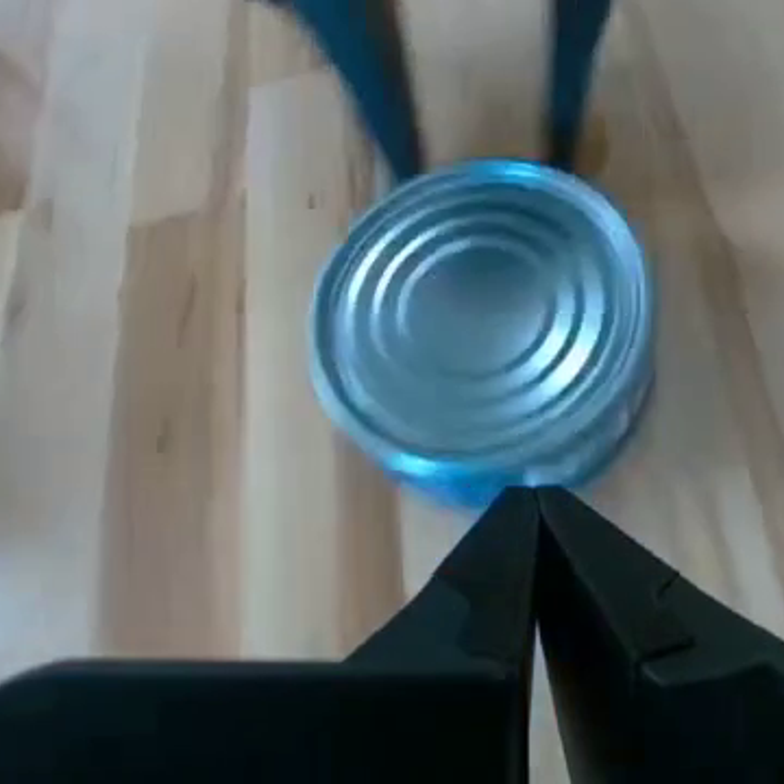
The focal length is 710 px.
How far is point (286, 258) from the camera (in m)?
0.220
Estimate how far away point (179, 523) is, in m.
0.194
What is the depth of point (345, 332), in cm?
16.5
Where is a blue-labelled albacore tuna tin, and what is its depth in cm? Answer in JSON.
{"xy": [482, 312], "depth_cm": 16.0}
